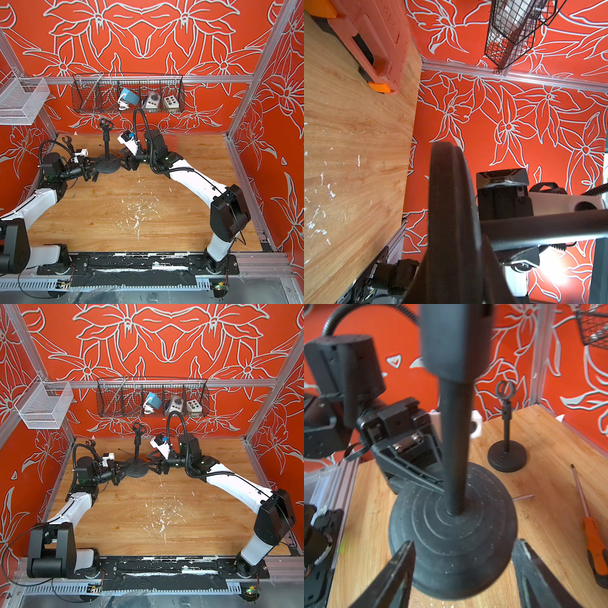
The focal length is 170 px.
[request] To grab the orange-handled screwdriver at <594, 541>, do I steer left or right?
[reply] Right.
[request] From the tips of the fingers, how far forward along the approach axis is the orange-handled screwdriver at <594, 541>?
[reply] 14.9 cm.
